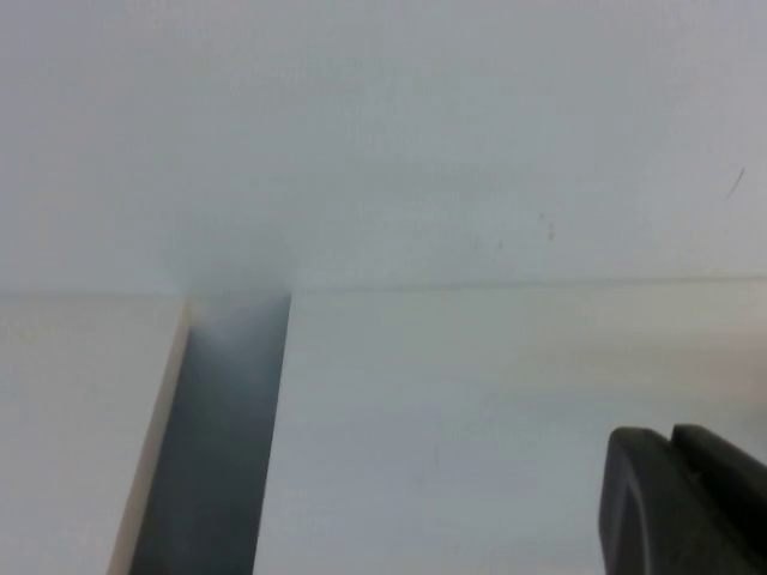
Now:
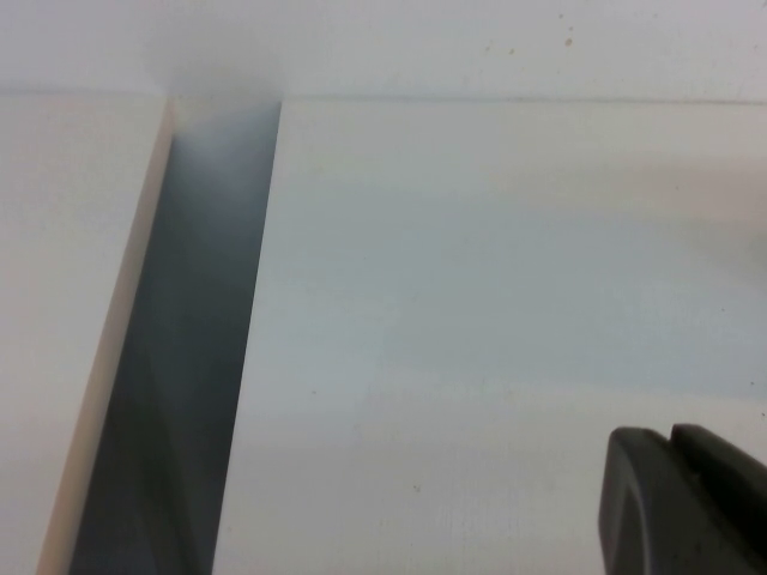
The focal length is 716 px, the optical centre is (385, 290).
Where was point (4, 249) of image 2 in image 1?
[29, 453]
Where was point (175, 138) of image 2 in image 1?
[192, 332]
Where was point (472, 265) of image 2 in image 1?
[475, 452]
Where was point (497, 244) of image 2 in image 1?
[498, 430]
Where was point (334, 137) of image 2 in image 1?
[341, 327]
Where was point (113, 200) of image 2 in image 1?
[133, 399]
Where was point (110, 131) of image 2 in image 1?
[133, 330]
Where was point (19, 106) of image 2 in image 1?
[50, 309]
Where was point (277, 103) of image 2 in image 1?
[288, 297]
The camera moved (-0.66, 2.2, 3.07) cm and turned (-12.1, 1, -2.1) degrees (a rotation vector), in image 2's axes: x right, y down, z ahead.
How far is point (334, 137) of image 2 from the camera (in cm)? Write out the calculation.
In image 1: (341, 327)
Lens distortion: small
Corrected for the turn = (341, 327) rotated by (12.1, -1, 2.1) degrees = (329, 173)
Parallax in y = 173 - 137 = 36 px
Pixels from centre = 173 - 290 = -117 px
Depth = (focal length * move down - pixels from centre * move ahead) / parallax = (716 * 2.2 - (-117) * 3.07) / 36 = (1575.2 - (-359.19)) / 36 = 1934.39 / 36 = 53.7 cm
